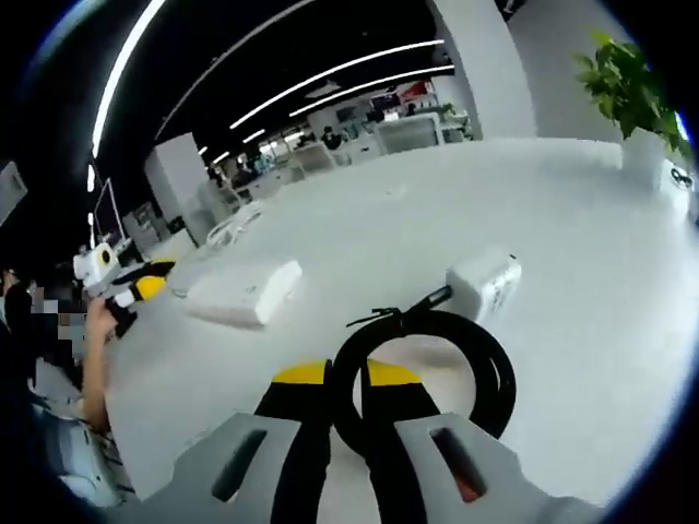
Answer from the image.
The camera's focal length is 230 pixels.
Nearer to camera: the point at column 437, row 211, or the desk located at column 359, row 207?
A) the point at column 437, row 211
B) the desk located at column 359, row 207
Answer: A
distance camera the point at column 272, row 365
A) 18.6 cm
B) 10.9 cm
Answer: A
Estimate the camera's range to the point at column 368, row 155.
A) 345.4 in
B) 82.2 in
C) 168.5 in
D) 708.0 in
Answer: B
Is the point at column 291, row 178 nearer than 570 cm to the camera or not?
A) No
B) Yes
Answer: B
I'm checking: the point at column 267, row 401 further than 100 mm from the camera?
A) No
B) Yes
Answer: A
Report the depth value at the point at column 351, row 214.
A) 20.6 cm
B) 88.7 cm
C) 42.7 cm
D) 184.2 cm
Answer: C
